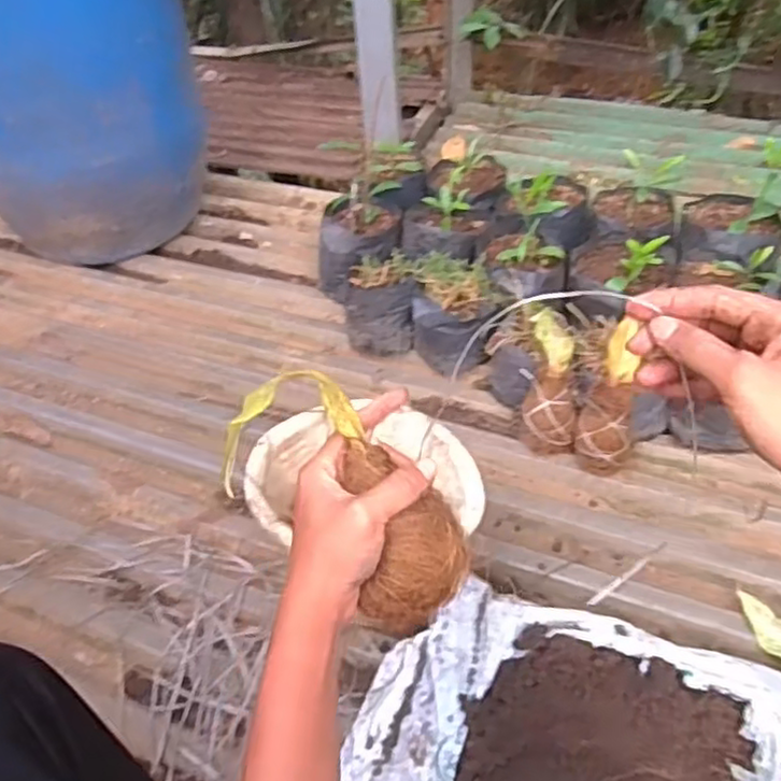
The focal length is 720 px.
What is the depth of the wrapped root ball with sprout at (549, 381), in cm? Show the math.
Opposite edges: (552, 309), (545, 454)
Real size ~ 20.1 cm
Size in the image = sqrt((552 - 545)**2 + (454 - 309)**2) = 145 px
Depth = focal length * real size / size in the image = 720 * 20.1 / 145 = 99.8 cm
